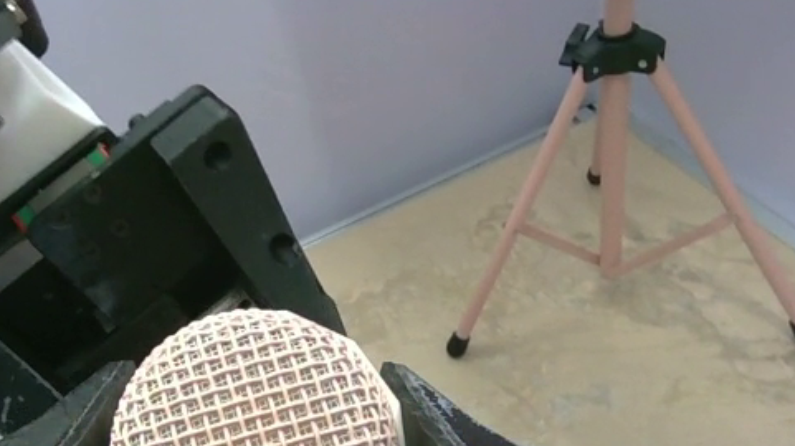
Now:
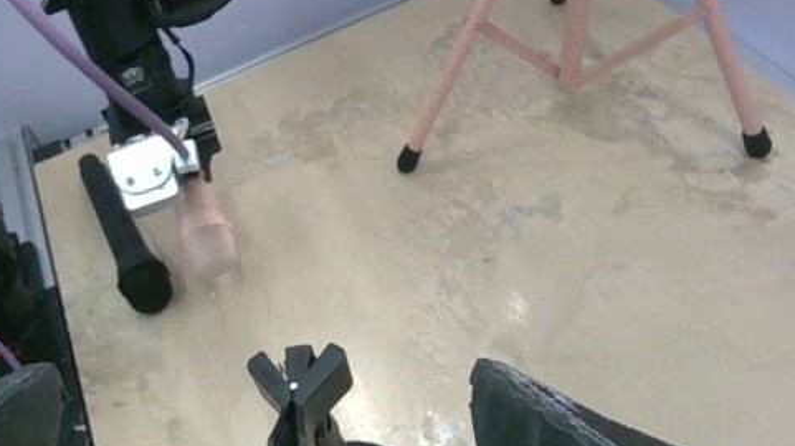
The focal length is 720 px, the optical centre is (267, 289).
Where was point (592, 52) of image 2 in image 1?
[632, 233]
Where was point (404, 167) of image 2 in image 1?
[453, 352]
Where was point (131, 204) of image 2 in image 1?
hidden
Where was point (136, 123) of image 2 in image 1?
hidden
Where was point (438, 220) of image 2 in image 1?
[489, 407]
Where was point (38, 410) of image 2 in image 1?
on the gripper
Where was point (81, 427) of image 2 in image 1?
out of view
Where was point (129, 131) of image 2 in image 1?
hidden
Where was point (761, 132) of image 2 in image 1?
out of view
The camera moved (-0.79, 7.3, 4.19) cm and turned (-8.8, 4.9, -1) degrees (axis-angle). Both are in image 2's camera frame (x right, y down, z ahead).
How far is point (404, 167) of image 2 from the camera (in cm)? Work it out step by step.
Same point in image 1: (453, 352)
Lens distortion: small
Without the rotation = (453, 352) rotated by (8.8, -4.9, 1) degrees = (388, 244)
Disparity in y = 244 - 167 = 77 px
Pixels from centre = 244 - 289 = -45 px
Depth = (focal length × move down - pixels from centre × move ahead) / disparity = (720 × 7.3 - (-45) × 4.19) / 77 = (5256 - (-188.55)) / 77 = 5444.55 / 77 = 70.7 cm
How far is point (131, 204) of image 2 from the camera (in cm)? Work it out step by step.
Same point in image 1: hidden, so can't triangulate
Depth by eye ≈ 50.3 cm
